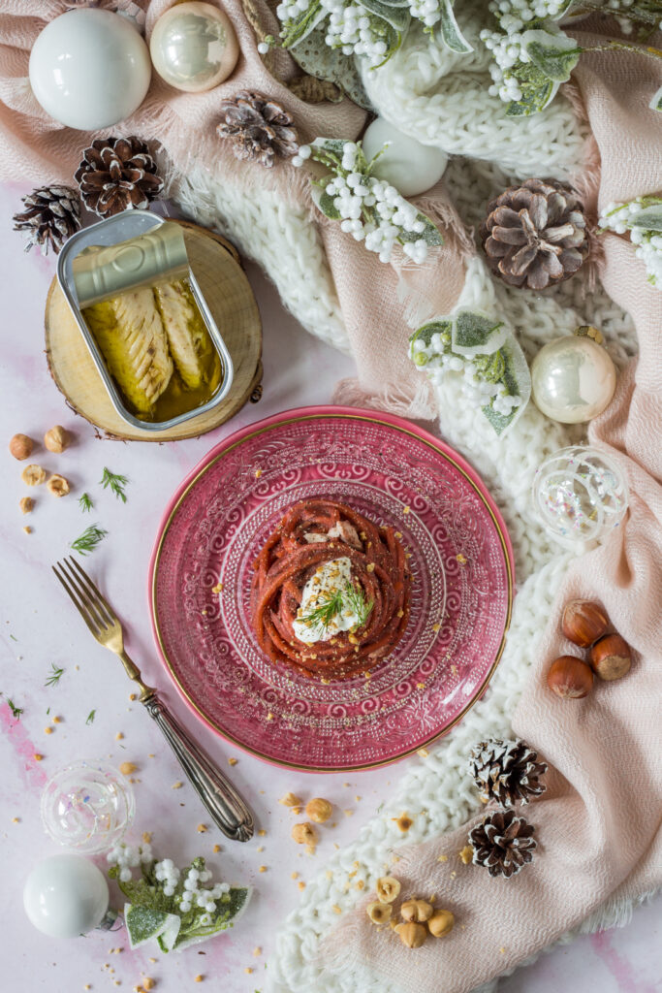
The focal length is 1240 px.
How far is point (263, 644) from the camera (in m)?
0.67
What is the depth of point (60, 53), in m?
0.59
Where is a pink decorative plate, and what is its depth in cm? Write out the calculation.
Position in the image: (379, 494)
Edge pixels: (204, 720), (459, 458)
Apparent size = √((459 - 204)² + (720 - 458)²) = 366 px
Real size ≈ 20.1 cm
Distance from the camera = focal length × real size / apparent size = 1240 × 20.1 / 366 = 68.1 cm
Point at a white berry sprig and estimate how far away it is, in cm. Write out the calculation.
Position in the image: (367, 202)
Edge pixels: (301, 146), (425, 257)
Apparent size = √((425 - 301)² + (257 - 146)²) = 166 px
Real size ≈ 8.3 cm
Distance from the camera = focal length × real size / apparent size = 1240 × 8.3 / 166 = 62.0 cm
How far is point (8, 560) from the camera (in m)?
0.69
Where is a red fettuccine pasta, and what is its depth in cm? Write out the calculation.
Position in the image: (366, 583)
Edge pixels: (329, 501), (332, 678)
Apparent size = √((332 - 329)² + (678 - 501)²) = 177 px
Real size ≈ 9.5 cm
Distance from the camera = focal length × real size / apparent size = 1240 × 9.5 / 177 = 66.6 cm
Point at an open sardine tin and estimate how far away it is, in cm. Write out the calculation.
Position in the image: (129, 272)
Edge pixels: (104, 220), (187, 419)
Apparent size = √((187 - 104)² + (419 - 220)²) = 216 px
Real size ≈ 10.6 cm
Distance from the camera = focal length × real size / apparent size = 1240 × 10.6 / 216 = 60.9 cm
